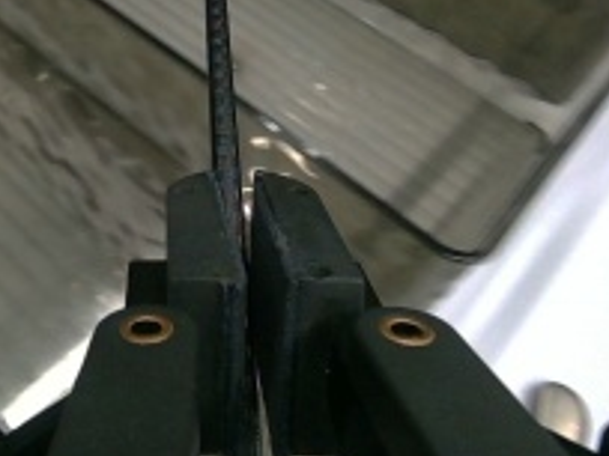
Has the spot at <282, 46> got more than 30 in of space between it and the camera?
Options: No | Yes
No

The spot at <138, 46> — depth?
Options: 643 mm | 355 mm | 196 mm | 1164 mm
196 mm

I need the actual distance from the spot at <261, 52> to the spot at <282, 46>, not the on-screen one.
12 mm.

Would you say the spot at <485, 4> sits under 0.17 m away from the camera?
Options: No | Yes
No

